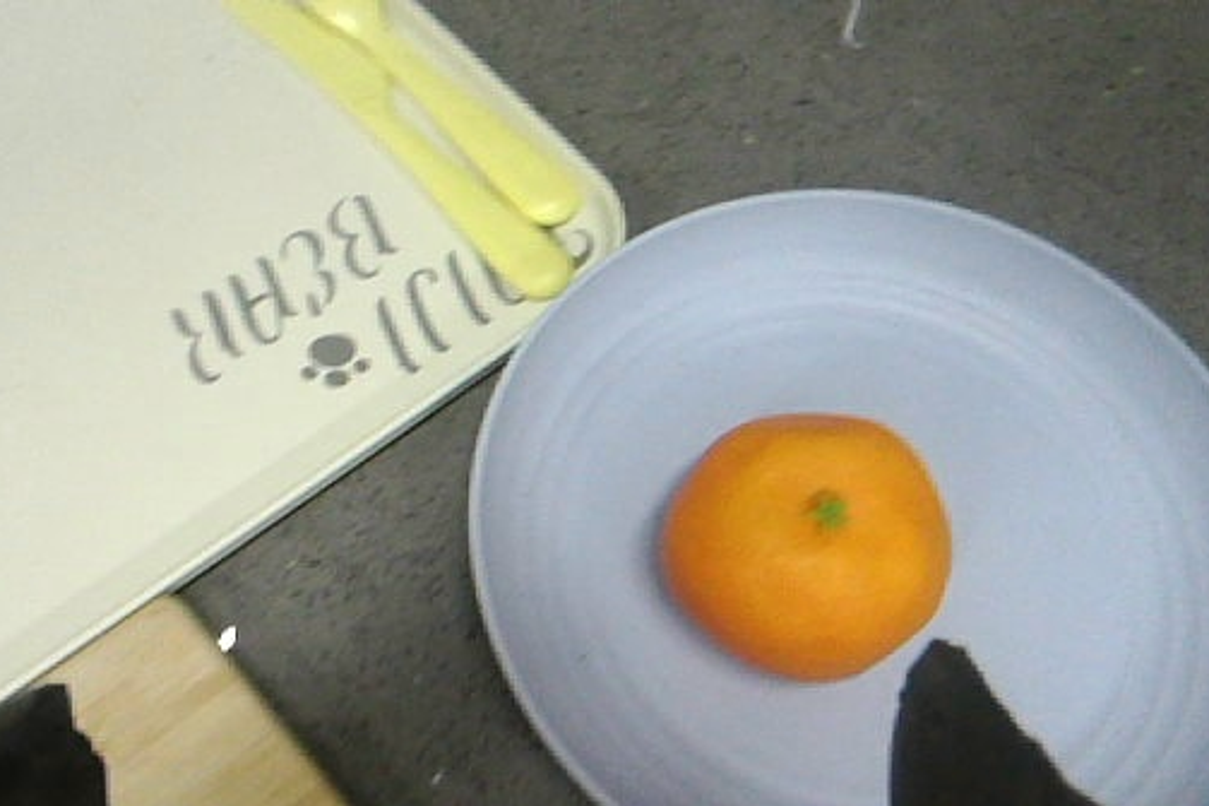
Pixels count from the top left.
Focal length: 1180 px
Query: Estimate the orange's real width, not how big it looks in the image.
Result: I'd estimate 0.069 metres.
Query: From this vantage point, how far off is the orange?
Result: 0.289 metres from the camera.
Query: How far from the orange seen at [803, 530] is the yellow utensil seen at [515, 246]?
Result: roughly 0.149 metres
